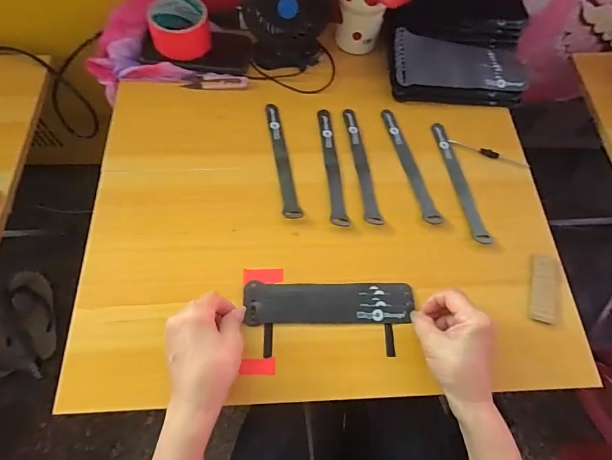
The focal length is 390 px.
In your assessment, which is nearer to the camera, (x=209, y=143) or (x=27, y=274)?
(x=209, y=143)

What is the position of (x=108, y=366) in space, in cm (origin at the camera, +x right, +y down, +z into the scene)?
(-21.7, 14.9, 43.2)

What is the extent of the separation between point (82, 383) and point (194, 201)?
0.796ft

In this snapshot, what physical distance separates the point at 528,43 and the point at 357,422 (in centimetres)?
72.3

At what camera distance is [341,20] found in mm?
602

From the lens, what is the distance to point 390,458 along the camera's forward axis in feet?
1.54

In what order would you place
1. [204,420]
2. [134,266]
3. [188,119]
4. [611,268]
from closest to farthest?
1. [204,420]
2. [134,266]
3. [188,119]
4. [611,268]

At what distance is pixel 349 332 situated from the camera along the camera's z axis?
1.506 feet

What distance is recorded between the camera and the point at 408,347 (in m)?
0.44

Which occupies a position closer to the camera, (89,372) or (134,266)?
(89,372)

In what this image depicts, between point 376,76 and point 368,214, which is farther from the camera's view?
point 376,76

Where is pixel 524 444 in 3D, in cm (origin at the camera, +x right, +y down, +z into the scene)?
(51.6, 50.6, 92.7)

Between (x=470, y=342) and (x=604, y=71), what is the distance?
0.58 m

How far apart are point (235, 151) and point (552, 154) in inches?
51.24

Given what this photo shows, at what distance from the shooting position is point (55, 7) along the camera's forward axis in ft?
3.14

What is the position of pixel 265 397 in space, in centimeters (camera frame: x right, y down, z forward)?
(-4.3, 17.9, 42.2)

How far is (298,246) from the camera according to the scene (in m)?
0.50

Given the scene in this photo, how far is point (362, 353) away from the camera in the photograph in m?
0.45

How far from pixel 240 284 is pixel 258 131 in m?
0.23

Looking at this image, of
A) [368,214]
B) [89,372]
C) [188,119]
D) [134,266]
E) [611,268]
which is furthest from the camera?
[611,268]

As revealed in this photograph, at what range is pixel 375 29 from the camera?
0.61 meters

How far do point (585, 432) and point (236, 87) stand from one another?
1.14 metres

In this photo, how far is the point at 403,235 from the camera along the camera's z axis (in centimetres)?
51.2
